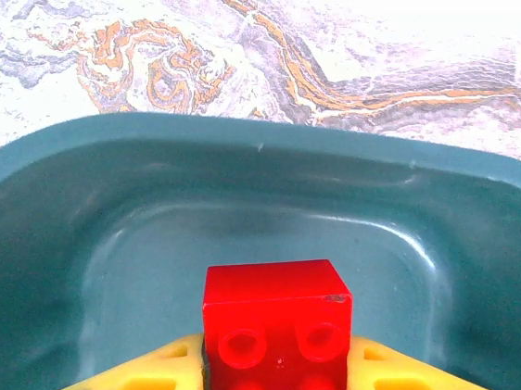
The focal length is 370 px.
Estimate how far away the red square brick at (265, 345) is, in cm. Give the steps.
Actual span ≈ 3.0 cm
Edge pixels: (205, 349), (349, 341)
Span in pixels = sqrt((349 - 205)^2 + (349 - 341)^2) = 144 px
Distance from the camera = focal length * actual span / span in pixels = 370 * 3.0 / 144 = 7.7 cm
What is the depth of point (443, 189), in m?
0.090
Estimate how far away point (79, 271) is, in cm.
12.0
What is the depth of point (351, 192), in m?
0.112
